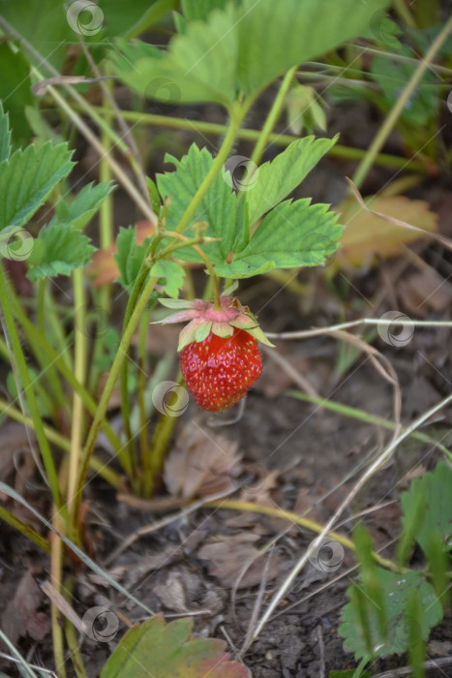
Q1. In terms of distance from the camera, by what margin does the dried brown leaf at (201, 463) exceed the green foliage at (169, 653)?
[A] 172 millimetres
[B] 57 millimetres
[C] 99 millimetres
[D] 298 millimetres
A1. [B]

Q2. Depth reading at the thin stalk at (256, 135)?
[A] 329 millimetres
[B] 882 millimetres
[C] 201 millimetres
[D] 539 millimetres
A2. [A]

Q3. Depth of the point at (211, 490) minus depth of the point at (225, 63)?
[A] 99 millimetres
[B] 49 millimetres
[C] 12 millimetres
[D] 25 millimetres
A3. [A]

Q4. between the dead leaf at (378, 230) and the strawberry at (218, 350) which is further from camera
[A] the dead leaf
[B] the strawberry
A4. [A]

Q5. depth of the point at (308, 479)
[A] 103 millimetres
[B] 495 millimetres
[C] 174 millimetres
[D] 294 millimetres
A5. [D]

Q6. I'd like the distance from the camera to the point at (373, 424).
[A] 172 millimetres
[B] 303 millimetres
[C] 98 millimetres
A6. [B]

Q7. What's the distance between the strawberry at (218, 350) and the thin stalk at (256, 135)?
[A] 228 millimetres
[B] 119 millimetres
A7. [B]

